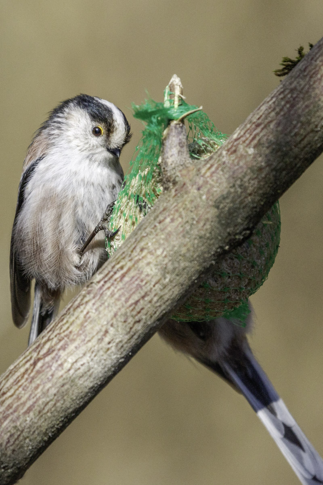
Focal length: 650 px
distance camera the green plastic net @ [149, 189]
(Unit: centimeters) 19.9
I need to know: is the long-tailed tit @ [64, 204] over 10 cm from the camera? Yep
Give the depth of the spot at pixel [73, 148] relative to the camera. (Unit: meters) 0.265
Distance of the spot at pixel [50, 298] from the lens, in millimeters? 288
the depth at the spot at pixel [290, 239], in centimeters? 37.7
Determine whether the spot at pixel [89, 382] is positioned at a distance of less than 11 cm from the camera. Nope
